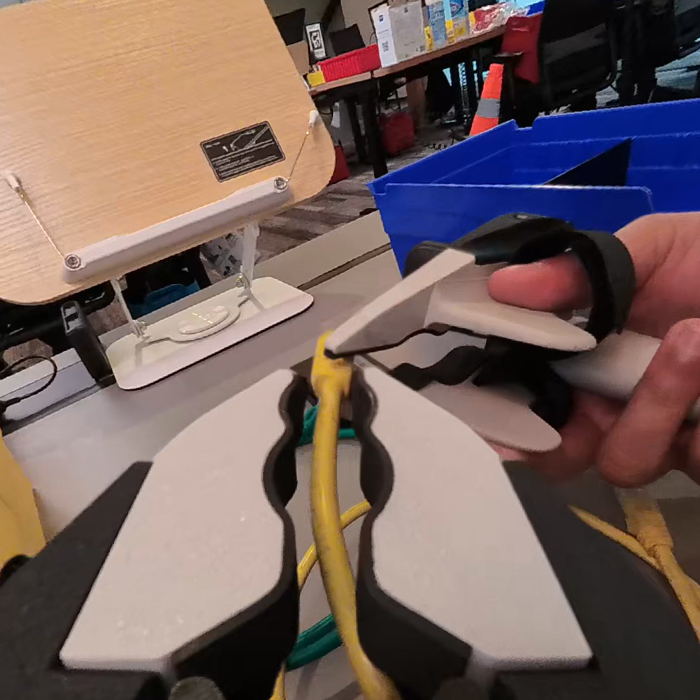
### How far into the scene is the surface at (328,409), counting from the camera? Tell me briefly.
The surface at (328,409) lies at roughly 0.132 meters from the camera.

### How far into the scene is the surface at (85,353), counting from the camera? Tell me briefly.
The surface at (85,353) lies at roughly 0.531 meters from the camera.

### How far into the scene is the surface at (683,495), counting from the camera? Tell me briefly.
The surface at (683,495) lies at roughly 0.242 meters from the camera.

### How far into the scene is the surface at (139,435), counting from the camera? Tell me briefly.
The surface at (139,435) lies at roughly 0.421 meters from the camera.

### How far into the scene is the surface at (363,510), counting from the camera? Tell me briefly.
The surface at (363,510) lies at roughly 0.271 meters from the camera.

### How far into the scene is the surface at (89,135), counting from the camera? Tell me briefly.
The surface at (89,135) lies at roughly 0.462 meters from the camera.

